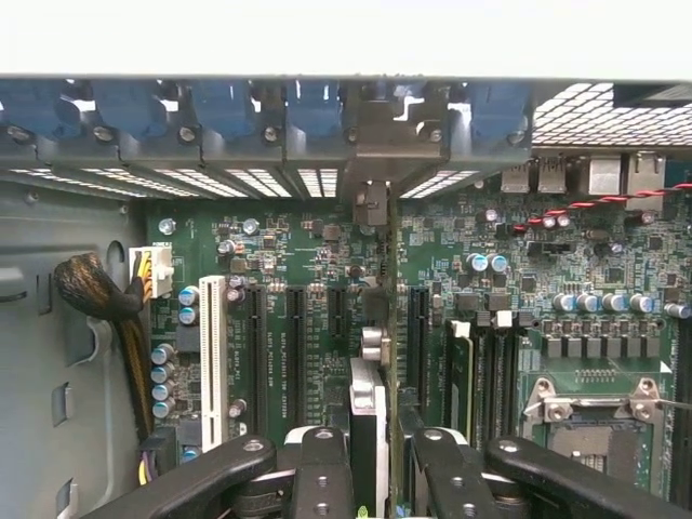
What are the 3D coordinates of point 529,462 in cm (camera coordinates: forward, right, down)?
(9.8, 4.3, 4.6)

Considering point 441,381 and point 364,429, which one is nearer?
point 364,429

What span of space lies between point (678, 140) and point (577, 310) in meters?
0.090

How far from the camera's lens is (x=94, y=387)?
0.179 meters

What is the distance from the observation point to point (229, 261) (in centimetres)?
21.4

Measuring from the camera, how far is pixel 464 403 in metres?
0.205

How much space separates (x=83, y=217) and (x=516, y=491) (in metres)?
0.177

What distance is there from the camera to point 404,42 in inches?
2.48

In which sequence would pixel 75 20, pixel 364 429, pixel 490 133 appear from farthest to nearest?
1. pixel 364 429
2. pixel 490 133
3. pixel 75 20

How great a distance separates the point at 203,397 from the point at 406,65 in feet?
0.612

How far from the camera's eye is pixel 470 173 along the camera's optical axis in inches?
4.90

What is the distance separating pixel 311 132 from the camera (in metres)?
0.100

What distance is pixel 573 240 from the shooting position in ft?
0.715

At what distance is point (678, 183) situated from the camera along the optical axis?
8.42 inches

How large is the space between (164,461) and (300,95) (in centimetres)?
18.7

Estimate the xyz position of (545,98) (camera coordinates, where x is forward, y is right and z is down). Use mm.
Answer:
(104, 49, -41)

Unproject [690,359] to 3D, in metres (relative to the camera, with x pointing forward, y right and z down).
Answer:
(0.222, 0.182, 0.050)

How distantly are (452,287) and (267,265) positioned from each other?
9.4 cm

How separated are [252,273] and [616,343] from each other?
0.624 ft

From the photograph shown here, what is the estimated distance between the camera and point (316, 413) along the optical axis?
0.719ft

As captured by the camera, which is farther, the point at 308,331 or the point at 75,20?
the point at 308,331

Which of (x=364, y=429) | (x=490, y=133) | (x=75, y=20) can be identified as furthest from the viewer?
(x=364, y=429)

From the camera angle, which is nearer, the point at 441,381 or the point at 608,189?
the point at 608,189
